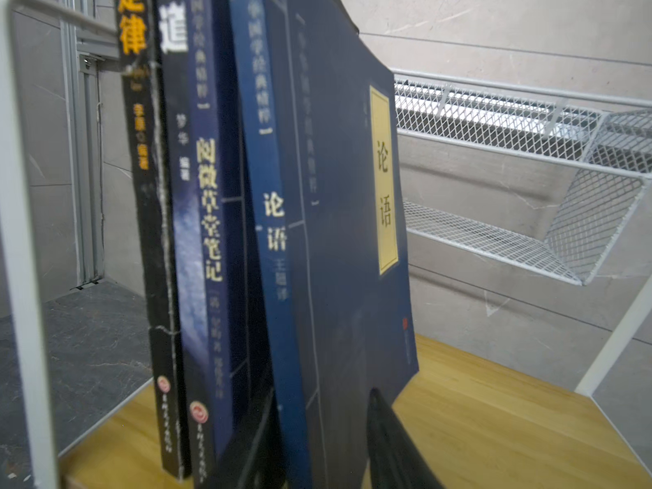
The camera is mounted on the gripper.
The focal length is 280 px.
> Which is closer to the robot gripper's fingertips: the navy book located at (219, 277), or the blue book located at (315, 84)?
The navy book.
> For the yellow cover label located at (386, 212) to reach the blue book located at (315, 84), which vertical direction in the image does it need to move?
Up.
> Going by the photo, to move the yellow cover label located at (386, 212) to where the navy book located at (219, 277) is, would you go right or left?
Left.
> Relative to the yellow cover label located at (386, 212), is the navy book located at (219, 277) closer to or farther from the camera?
Closer.
